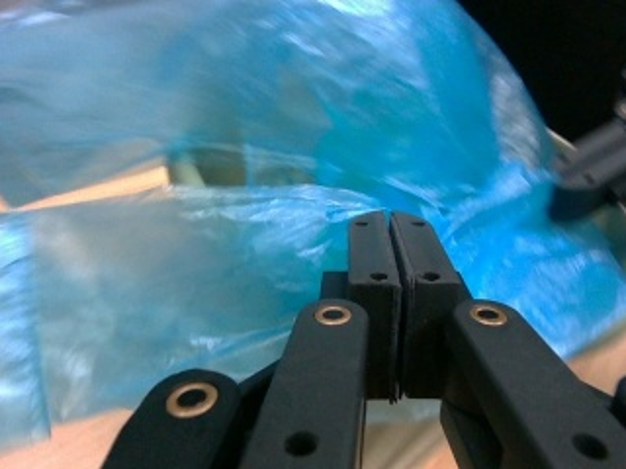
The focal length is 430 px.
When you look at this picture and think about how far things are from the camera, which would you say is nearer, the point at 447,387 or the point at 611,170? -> the point at 447,387
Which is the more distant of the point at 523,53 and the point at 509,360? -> the point at 523,53
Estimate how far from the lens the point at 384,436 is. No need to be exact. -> approx. 29 cm
